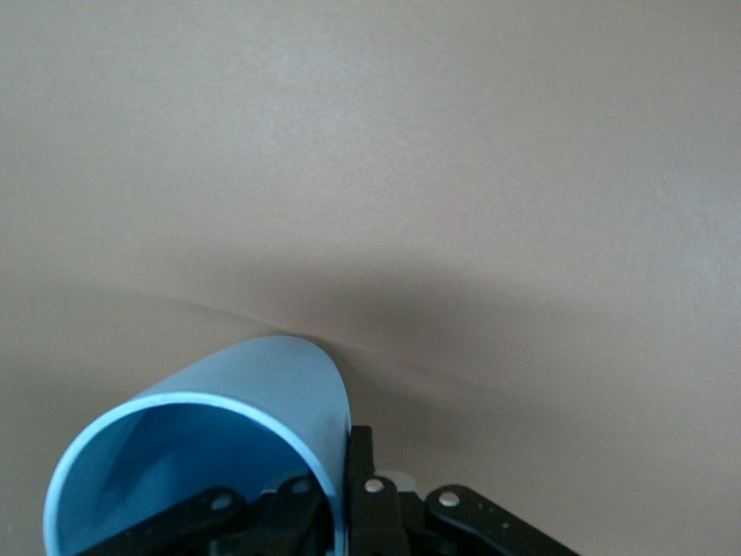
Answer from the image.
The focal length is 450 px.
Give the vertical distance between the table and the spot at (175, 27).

0.0 cm

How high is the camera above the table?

21.7 cm

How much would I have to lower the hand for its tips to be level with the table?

6.8 cm

